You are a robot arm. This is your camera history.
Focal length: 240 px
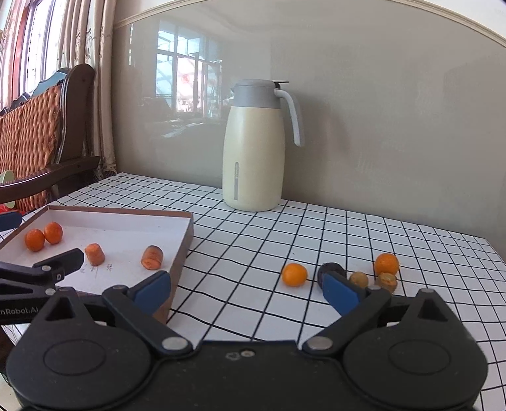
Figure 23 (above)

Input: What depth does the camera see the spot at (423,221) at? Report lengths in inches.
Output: 20.4 inches
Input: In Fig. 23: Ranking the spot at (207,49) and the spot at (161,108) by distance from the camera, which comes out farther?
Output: the spot at (161,108)
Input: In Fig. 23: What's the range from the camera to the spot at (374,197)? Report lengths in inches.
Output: 21.6 inches
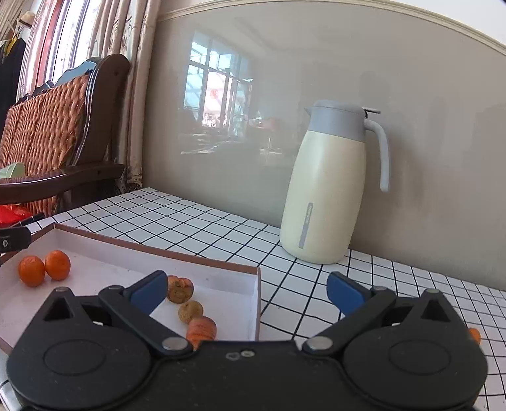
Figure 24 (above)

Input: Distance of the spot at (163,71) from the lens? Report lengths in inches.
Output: 24.5 inches
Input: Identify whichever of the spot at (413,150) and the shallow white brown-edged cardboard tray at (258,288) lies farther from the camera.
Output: the spot at (413,150)
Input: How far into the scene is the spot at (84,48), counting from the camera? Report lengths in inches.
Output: 38.1 inches
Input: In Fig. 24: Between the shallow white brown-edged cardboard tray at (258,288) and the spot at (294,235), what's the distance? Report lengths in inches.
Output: 6.6 inches
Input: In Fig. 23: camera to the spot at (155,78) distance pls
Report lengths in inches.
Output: 25.2 inches
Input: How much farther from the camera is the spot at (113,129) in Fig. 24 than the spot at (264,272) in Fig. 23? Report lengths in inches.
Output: 12.0 inches
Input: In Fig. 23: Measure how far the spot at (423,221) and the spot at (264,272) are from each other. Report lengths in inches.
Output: 18.1 inches
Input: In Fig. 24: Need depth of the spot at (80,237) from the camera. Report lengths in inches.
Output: 11.7 inches
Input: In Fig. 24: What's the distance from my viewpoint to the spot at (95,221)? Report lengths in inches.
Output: 16.8 inches
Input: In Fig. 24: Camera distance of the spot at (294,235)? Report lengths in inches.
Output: 16.2 inches
